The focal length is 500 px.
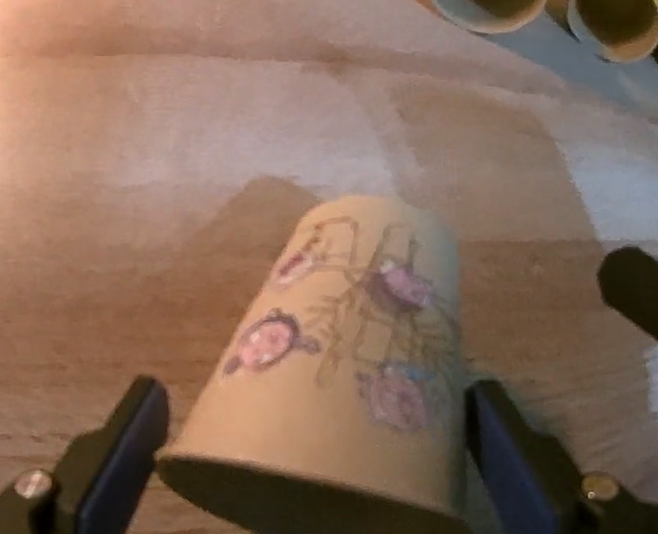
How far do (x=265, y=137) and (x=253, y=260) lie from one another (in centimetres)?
5.5

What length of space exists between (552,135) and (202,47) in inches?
7.54

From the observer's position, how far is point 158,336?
0.15 metres

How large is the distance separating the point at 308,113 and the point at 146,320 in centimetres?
11.2

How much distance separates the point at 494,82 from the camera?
0.842 feet

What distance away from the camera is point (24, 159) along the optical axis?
0.524 feet

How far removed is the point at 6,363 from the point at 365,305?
11.5cm

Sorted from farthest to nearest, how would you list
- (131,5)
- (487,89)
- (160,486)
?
(487,89) → (131,5) → (160,486)

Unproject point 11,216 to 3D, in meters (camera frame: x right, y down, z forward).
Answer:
(-0.112, -0.018, 0.150)

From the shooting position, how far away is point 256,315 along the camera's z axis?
0.372 ft

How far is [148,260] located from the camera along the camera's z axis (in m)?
0.16

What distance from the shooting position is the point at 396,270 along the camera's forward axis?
116 millimetres

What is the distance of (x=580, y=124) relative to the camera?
10.56 inches

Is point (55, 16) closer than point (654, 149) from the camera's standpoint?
Yes

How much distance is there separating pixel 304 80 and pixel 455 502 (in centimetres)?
18.6

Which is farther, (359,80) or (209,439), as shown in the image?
(359,80)

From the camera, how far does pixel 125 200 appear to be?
0.17 metres

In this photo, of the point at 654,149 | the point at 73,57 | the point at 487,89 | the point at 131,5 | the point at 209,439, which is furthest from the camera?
the point at 654,149

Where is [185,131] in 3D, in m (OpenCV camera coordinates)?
(-0.056, -0.053, 0.185)

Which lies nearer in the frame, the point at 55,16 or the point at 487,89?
the point at 55,16

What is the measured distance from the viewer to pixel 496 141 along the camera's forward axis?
0.24 m

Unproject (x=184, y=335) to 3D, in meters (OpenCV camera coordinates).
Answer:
(-0.046, 0.022, 0.154)

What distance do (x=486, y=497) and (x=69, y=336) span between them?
0.508ft
